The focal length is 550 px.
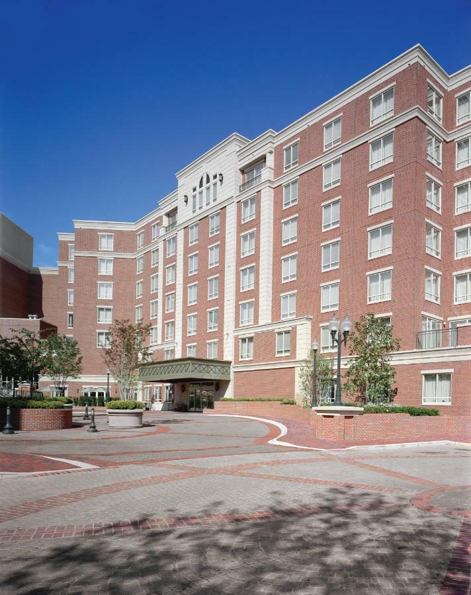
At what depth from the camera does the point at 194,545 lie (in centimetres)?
668

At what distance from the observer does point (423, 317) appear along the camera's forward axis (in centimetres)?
3444

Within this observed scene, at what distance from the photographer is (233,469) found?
507 inches

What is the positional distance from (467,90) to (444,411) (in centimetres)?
2169

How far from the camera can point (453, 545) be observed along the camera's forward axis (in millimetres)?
6809

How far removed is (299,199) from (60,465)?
34052 millimetres

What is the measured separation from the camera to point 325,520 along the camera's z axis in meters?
8.03

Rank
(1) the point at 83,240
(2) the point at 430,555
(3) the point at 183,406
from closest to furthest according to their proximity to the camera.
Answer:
(2) the point at 430,555, (3) the point at 183,406, (1) the point at 83,240

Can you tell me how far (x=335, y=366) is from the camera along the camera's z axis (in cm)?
3791

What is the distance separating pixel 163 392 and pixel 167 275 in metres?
12.8

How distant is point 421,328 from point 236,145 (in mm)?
26031

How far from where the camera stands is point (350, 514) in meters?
8.45

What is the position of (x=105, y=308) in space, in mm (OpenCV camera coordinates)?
(-16439, 1380, 69938)

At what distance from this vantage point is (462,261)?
118 ft

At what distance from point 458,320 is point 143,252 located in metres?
41.8

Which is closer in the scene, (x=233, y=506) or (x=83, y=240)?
(x=233, y=506)

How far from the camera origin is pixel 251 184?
162 feet

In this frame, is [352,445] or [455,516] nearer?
[455,516]

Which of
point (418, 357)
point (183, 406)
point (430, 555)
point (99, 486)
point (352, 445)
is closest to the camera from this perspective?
point (430, 555)

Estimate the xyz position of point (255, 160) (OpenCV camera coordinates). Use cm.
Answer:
(172, -1213, 4888)

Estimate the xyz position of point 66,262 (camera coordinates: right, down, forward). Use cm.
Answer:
(-2302, -482, 7531)

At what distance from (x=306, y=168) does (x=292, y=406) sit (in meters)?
18.8

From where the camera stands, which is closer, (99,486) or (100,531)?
(100,531)
